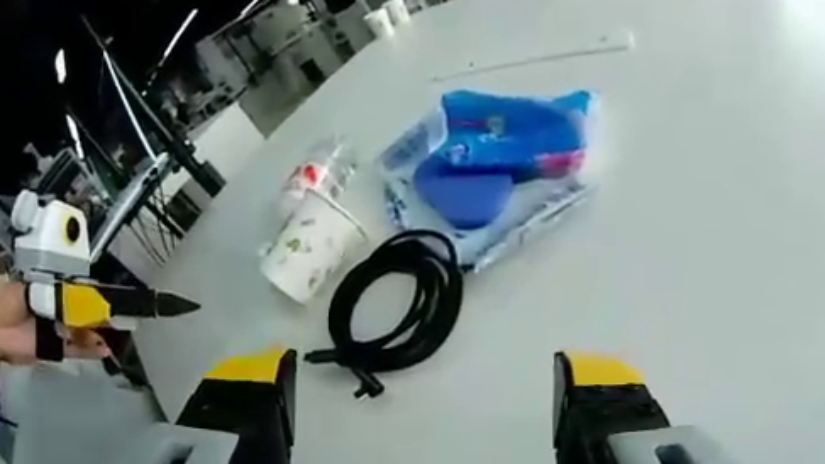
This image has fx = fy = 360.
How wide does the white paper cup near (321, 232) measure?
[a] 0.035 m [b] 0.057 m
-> [b] 0.057 m
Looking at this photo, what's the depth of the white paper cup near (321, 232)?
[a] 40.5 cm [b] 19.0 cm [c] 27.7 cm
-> [c] 27.7 cm
